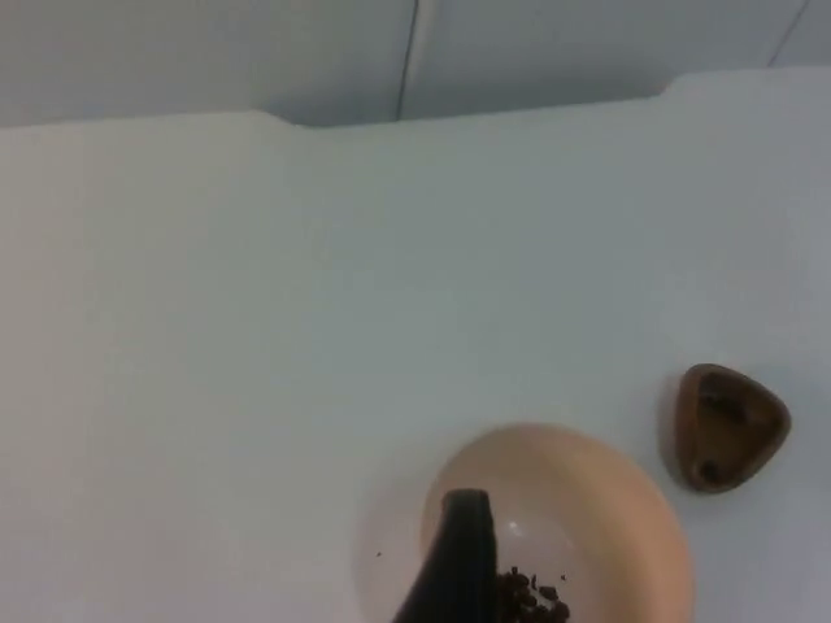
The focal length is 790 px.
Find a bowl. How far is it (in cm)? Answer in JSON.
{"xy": [584, 522], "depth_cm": 48.4}
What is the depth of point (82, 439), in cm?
47.6
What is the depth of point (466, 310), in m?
0.58
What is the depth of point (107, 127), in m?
0.63
